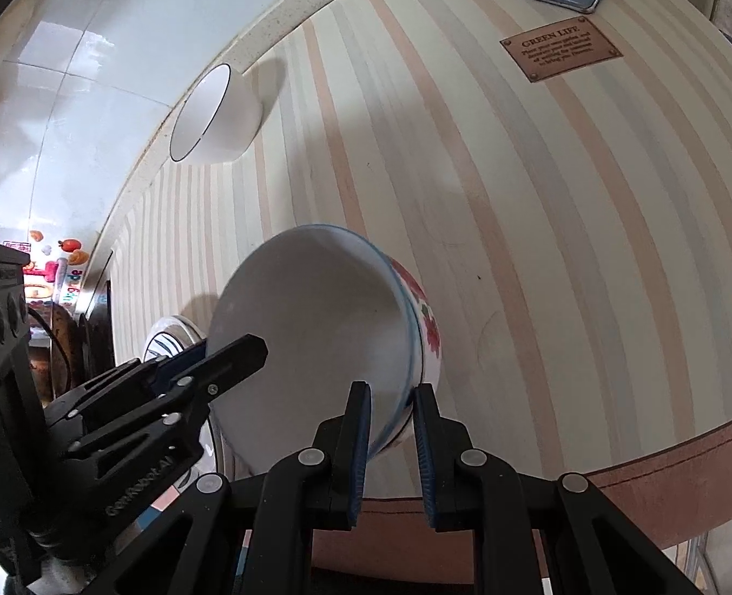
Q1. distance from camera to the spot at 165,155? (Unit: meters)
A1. About 0.417 meters from the camera.

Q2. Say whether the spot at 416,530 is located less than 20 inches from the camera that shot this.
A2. yes

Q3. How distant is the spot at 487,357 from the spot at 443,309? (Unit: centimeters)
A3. That's roughly 3.6 centimeters.

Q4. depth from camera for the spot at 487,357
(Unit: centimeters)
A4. 16.5 centimeters, roughly.

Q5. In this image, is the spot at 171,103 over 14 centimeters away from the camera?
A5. yes

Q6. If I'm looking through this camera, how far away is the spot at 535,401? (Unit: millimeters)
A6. Somewhere near 149 millimeters.

